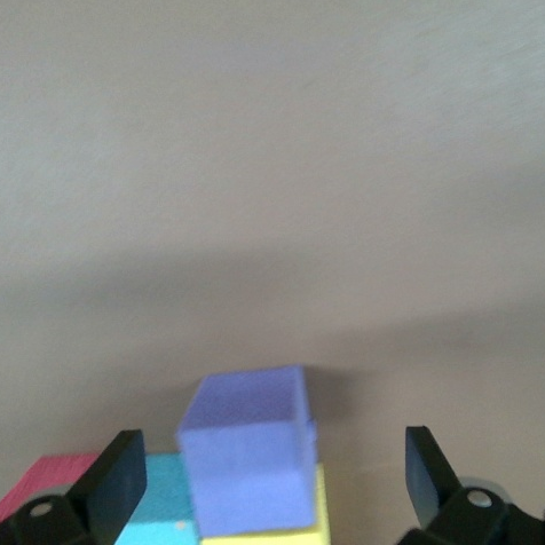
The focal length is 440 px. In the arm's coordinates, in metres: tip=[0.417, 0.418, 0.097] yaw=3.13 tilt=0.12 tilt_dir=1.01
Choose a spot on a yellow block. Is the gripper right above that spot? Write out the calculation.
Yellow block: pixel (320, 527)
Spot straight below the gripper: (296, 337)
Error right in the image: about 0.015 m
Error up in the image: about -0.084 m
Image right, in the arm's axes = (cos(yaw), sin(yaw)) = (cos(3.13), sin(3.13)) = (-1.000, 0.012)
Image up, in the arm's axes = (-sin(yaw), cos(yaw)) = (-0.012, -1.000)
Move = error right * image right + error up * image up = 0.015 * (-1.000, 0.012) + (-0.084) * (-0.012, -1.000) = (-0.014, 0.084) m
New position = tip + move = (0.417, 0.418) + (-0.014, 0.084) = (0.403, 0.502) m
Distance to move = sqrt((-0.014)^2 + 0.084^2) = 0.085 m
Lined up (within 0.02 m)? 0.085 >= 0.02, so no
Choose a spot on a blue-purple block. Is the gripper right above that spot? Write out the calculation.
Blue-purple block: pixel (246, 435)
Spot straight below the gripper: (296, 337)
Error right in the image: about -0.019 m
Error up in the image: about -0.024 m
Image right, in the arm's axes = (cos(yaw), sin(yaw)) = (cos(3.13), sin(3.13)) = (-1.000, 0.012)
Image up, in the arm's axes = (-sin(yaw), cos(yaw)) = (-0.012, -1.000)
Move = error right * image right + error up * image up = -0.019 * (-1.000, 0.012) + (-0.024) * (-0.012, -1.000) = (0.019, 0.024) m
New position = tip + move = (0.417, 0.418) + (0.019, 0.024) = (0.436, 0.442) m
Distance to move = sqrt(0.019^2 + 0.024^2) = 0.031 m
Lined up (within 0.02 m)? 0.031 >= 0.02, so no
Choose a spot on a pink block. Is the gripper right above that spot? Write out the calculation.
Pink block: pixel (53, 471)
Spot straight below the gripper: (296, 337)
Error right in the image: about -0.152 m
Error up in the image: about -0.084 m
Image right, in the arm's axes = (cos(yaw), sin(yaw)) = (cos(3.13), sin(3.13)) = (-1.000, 0.012)
Image up, in the arm's axes = (-sin(yaw), cos(yaw)) = (-0.012, -1.000)
Move = error right * image right + error up * image up = -0.152 * (-1.000, 0.012) + (-0.084) * (-0.012, -1.000) = (0.153, 0.082) m
New position = tip + move = (0.417, 0.418) + (0.153, 0.082) = (0.570, 0.500) m
Distance to move = sqrt(0.153^2 + 0.082^2) = 0.174 m
Lined up (within 0.02 m)? 0.174 >= 0.02, so no
